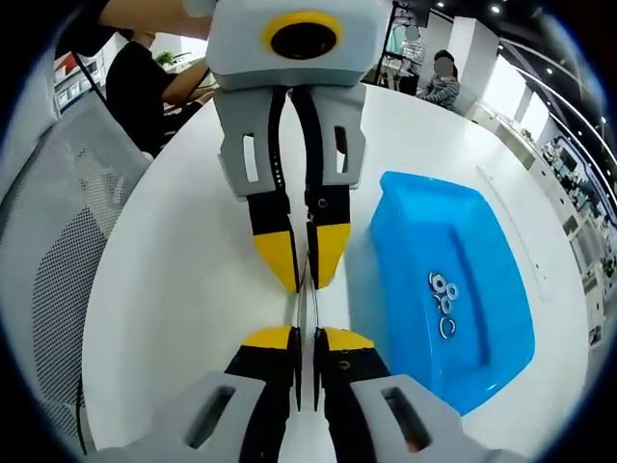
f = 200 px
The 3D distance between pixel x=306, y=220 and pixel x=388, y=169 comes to 13.4 cm.
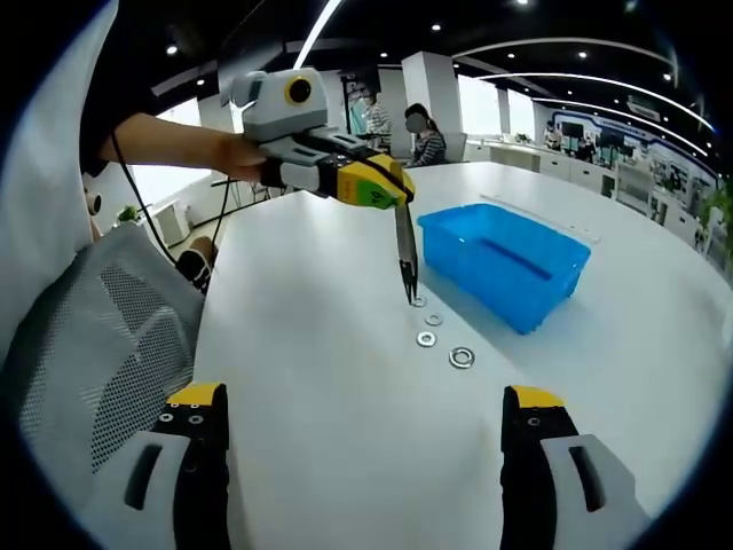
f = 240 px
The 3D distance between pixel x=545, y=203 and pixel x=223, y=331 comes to 65.7 cm.
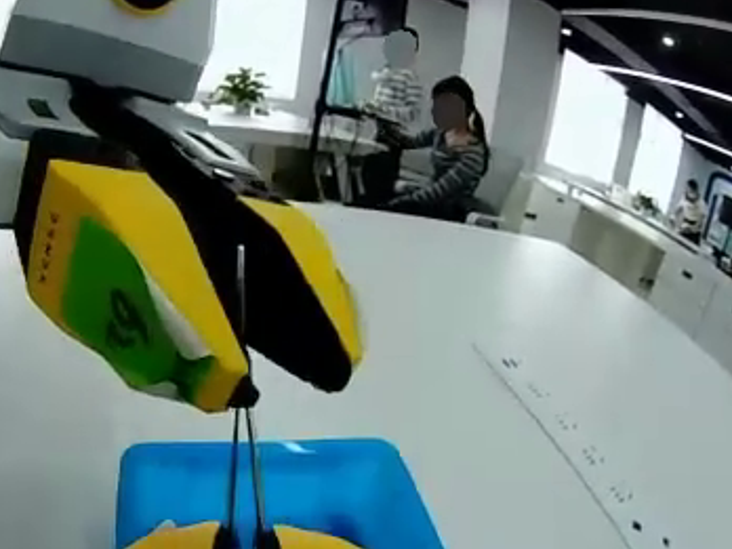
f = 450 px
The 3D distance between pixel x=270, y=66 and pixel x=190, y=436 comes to 439.1 cm.
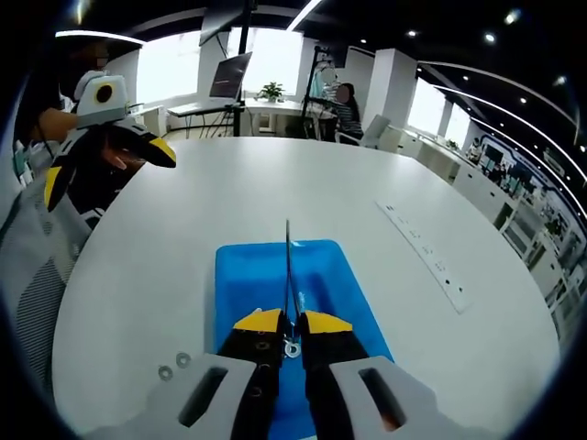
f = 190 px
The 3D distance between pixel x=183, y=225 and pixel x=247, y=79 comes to 428.2 cm.
